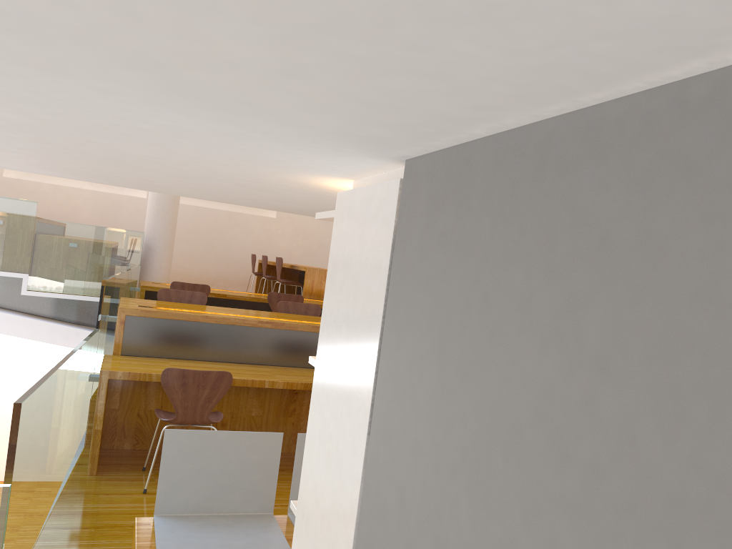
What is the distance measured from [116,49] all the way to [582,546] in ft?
2.11

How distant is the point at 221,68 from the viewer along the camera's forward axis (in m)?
0.65

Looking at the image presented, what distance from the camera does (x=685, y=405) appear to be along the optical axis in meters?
0.47

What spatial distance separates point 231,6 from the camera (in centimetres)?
48

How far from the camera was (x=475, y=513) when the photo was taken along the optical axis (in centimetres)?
72

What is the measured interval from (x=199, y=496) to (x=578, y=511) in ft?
7.06

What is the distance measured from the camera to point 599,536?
0.54 meters

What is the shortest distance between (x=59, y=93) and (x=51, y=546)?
253cm

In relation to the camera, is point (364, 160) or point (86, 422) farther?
point (86, 422)

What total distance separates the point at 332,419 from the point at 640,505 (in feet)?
2.57

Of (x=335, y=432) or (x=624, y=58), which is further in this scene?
(x=335, y=432)

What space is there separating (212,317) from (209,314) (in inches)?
2.2

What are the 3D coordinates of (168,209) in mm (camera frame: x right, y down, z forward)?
(-2763, -914, 8862)

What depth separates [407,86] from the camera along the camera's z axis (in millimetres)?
632

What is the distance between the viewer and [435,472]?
817 mm

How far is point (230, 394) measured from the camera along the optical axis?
434cm

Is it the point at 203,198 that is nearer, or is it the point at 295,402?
the point at 203,198

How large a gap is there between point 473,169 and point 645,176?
0.30 meters

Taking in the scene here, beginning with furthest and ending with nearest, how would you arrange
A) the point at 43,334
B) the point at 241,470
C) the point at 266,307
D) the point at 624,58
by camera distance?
the point at 266,307 → the point at 43,334 → the point at 241,470 → the point at 624,58

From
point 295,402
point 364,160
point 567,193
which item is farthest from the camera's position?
point 295,402

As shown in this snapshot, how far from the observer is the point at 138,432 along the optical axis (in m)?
4.15

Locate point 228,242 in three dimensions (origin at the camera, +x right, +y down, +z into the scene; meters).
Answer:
(-2.40, -0.55, 11.04)

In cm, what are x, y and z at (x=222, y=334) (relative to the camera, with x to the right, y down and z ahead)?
(-98, 41, 435)
